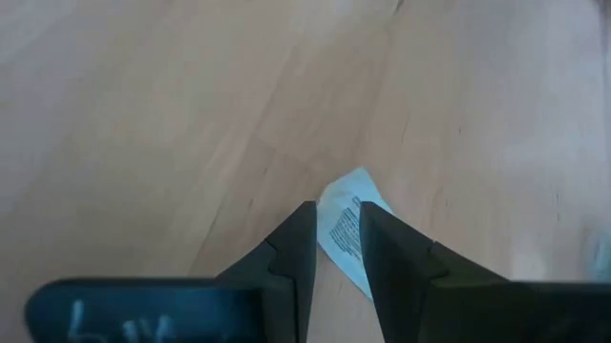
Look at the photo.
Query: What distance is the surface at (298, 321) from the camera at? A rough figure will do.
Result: 73 mm
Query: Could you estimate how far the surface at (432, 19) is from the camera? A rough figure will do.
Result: 187 mm
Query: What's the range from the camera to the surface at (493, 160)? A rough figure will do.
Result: 184 mm
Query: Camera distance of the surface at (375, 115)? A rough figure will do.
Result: 142 mm
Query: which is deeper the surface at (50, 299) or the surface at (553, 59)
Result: the surface at (553, 59)
